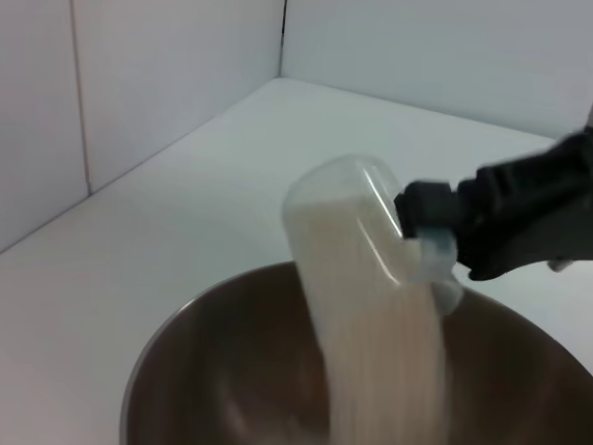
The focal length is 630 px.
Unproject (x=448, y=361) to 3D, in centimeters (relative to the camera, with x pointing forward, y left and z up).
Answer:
(36.2, -8.6, -7.9)

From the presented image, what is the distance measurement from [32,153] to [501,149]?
493 millimetres

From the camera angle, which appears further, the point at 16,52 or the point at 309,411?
the point at 16,52

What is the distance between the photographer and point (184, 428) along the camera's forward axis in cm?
32.0

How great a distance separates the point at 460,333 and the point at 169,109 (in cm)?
39.9

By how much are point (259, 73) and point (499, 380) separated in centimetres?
56.0

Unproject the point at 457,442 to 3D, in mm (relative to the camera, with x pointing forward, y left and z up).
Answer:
(352, -89, -122)

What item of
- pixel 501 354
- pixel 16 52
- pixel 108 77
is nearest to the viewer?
pixel 501 354

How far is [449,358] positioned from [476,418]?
35mm

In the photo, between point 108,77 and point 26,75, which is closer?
point 26,75

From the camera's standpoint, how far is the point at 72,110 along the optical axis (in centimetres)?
51.1

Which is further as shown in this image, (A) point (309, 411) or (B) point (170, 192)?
(B) point (170, 192)

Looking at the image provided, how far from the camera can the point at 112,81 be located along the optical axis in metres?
0.55

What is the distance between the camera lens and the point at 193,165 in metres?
0.63

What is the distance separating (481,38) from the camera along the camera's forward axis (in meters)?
0.75

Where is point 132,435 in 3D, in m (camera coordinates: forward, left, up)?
(0.263, 0.069, -0.089)

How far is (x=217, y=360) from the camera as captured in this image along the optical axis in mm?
342

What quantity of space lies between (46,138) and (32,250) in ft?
0.29

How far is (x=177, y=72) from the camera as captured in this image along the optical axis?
0.64m

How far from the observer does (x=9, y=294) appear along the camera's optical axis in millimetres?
450

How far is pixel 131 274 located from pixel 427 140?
1.290ft

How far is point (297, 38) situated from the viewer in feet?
2.75

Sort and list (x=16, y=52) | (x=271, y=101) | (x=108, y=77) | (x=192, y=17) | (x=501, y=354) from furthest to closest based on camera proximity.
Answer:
(x=271, y=101) → (x=192, y=17) → (x=108, y=77) → (x=16, y=52) → (x=501, y=354)
